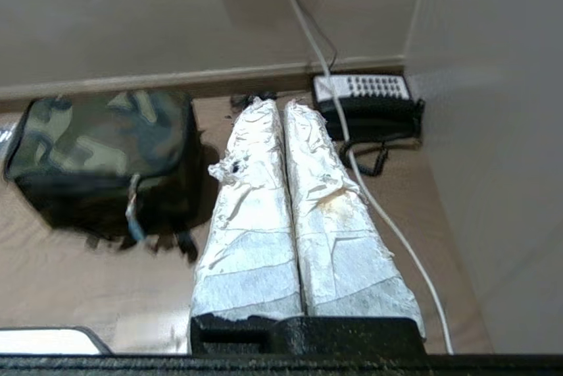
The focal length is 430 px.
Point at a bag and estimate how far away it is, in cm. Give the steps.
Pixel: (106, 147)
Opposite edges: (5, 162), (202, 177)
Apparent span = √((202 − 5)² + (177 − 162)²) = 198 px
Actual span ≈ 33.7 cm
Distance = focal length × actual span / apparent span = 430 × 33.7 / 198 = 73.2 cm
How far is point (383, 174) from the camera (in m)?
0.836
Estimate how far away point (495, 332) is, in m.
0.620
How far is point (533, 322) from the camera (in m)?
0.526
